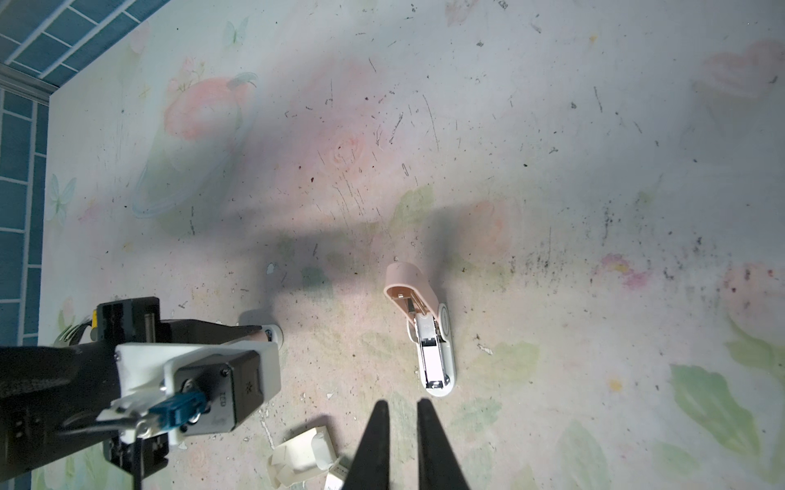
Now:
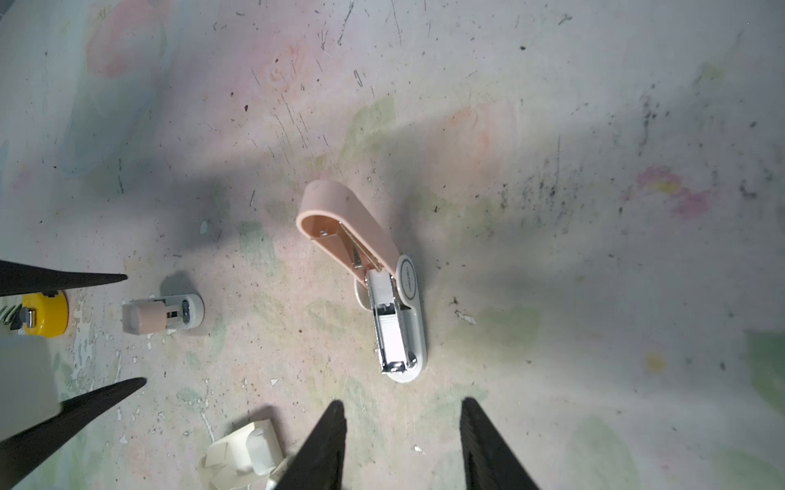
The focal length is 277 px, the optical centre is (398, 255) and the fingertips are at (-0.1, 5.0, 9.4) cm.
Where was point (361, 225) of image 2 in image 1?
[422, 290]
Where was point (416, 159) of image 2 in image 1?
[449, 232]
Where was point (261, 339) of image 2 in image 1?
[319, 361]
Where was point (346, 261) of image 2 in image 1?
[406, 310]
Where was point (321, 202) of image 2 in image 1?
[401, 278]
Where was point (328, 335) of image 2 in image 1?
[377, 359]
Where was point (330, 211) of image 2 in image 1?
[407, 284]
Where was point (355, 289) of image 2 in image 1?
[407, 327]
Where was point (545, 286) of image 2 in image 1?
[541, 329]
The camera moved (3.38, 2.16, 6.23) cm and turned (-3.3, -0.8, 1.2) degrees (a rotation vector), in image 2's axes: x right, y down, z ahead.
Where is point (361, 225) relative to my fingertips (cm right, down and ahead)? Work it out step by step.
In image 1: (422, 290)
Lens distortion: small
Corrected for the turn = (422, 290) rotated by (3.3, 0.8, -1.2) degrees = (426, 273)
Parallax in x = 426 − 361 = 65 px
Pixels from centre = 426 − 398 = 28 px
Depth = (focal length × move right − pixels from centre × move ahead) / parallax = (277 × 3.38 − 28 × 6.23) / 65 = (936.26 − 174.44) / 65 = 761.82 / 65 = 11.7 cm
Right of the camera = (x − centre x) × depth / focal length = (361 − 398) × 11.7 / 277 = -1.6 cm
Down from the camera = (y − centre y) × depth / focal length = (225 − 255) × 11.7 / 277 = -1.3 cm
Offset = (right, down, depth) − fingertips = (-1.6, -1.3, 11.7) − (-0.1, 5.0, 9.4) = (-1.5, -6.3, 2.3) cm
Between the fingers? no
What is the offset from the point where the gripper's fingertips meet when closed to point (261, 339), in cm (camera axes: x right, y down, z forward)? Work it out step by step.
In image 1: (319, 361)
Lens distortion: small
Corrected for the turn = (319, 361) rotated by (3.3, 0.8, -1.2) degrees = (327, 344)
Parallax in x = 327 − 261 = 66 px
Pixels from centre = 327 − 398 = -71 px
Depth = (focal length × move right − pixels from centre × move ahead) / parallax = (277 × 3.38 − (-71) × 6.23) / 66 = (936.26 − (-442.33)) / 66 = 1378.59 / 66 = 20.9 cm
Right of the camera ≈ -10.4 cm
Down from the camera ≈ 5.9 cm
Offset = (right, down, depth) − fingertips = (-10.4, 5.9, 20.9) − (-0.1, 5.0, 9.4) = (-10.3, 0.9, 11.5) cm
Between the fingers? no
